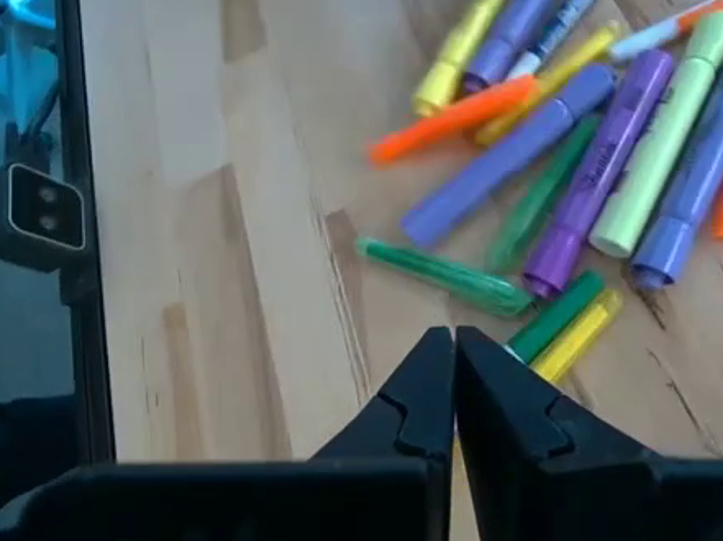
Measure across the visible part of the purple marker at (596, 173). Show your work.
Real span ~ 12.1 cm
Opposite edges: (536, 294), (659, 51)
Span in pixels = sqrt((659 - 536)**2 + (294 - 51)**2) = 272 px
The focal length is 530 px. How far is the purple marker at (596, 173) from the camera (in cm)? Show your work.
Depth = focal length * real span / span in pixels = 530 * 12.1 / 272 = 23.6 cm
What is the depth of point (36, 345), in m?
1.359
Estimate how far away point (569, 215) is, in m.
0.223
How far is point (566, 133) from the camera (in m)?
0.247
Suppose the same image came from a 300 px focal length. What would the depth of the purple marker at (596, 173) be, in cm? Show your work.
Depth = focal length * real span / span in pixels = 300 * 12.1 / 272 = 13.3 cm
